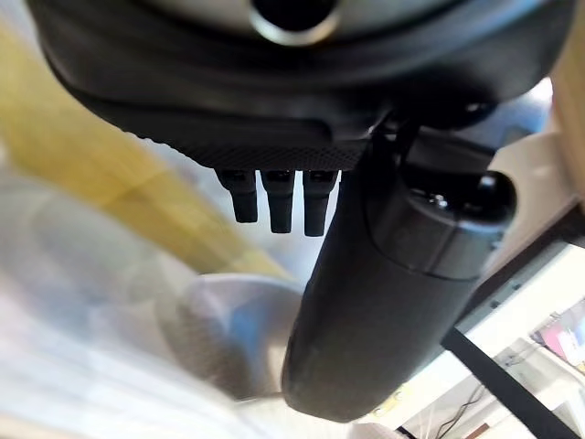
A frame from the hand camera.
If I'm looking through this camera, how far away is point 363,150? 5.7 cm.
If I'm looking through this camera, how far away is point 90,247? 12.9 cm.
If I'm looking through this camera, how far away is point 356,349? 6.7 cm.
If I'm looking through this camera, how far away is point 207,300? 13.8 cm.
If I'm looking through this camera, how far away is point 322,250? 6.6 cm.
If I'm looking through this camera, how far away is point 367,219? 5.2 cm.
